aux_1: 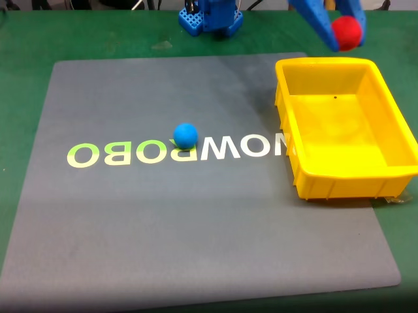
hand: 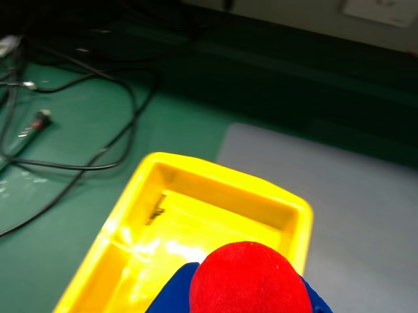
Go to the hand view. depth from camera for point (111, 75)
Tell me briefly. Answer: Depth: 311 mm.
